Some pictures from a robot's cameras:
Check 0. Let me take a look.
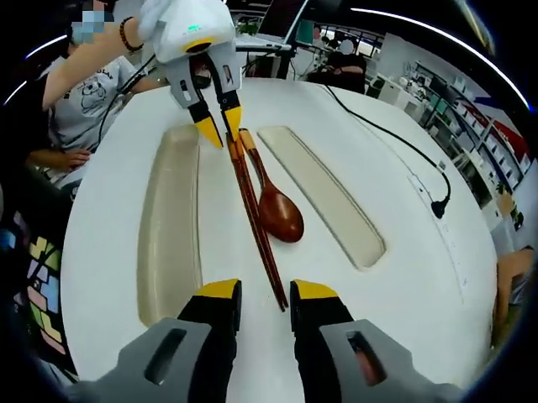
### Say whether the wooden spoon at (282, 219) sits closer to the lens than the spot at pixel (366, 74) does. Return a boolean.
true

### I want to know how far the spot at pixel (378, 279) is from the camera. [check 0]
146 mm

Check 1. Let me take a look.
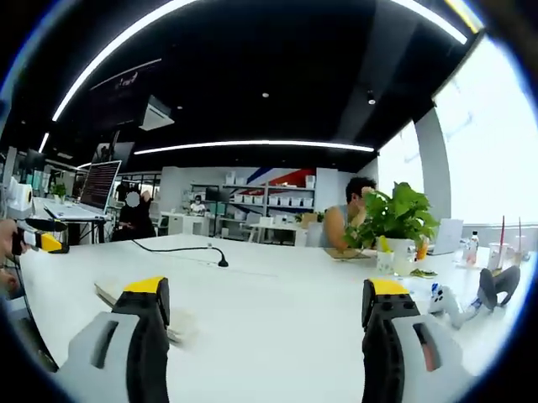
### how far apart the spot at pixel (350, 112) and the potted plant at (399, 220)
2686 mm

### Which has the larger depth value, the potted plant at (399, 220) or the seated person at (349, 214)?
the seated person

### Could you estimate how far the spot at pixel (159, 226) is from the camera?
3218 mm

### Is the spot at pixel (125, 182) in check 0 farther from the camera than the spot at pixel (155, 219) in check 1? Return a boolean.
false

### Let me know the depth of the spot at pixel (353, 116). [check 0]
371 mm

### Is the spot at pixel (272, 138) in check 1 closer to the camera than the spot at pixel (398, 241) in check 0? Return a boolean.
false

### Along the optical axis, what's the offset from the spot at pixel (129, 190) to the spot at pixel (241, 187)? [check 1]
3142 mm

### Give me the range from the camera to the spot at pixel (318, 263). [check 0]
152 mm

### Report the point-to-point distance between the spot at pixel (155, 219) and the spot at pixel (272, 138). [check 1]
3169 mm

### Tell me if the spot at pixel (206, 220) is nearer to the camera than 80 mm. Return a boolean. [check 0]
false

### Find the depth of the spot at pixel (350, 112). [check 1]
2509 mm

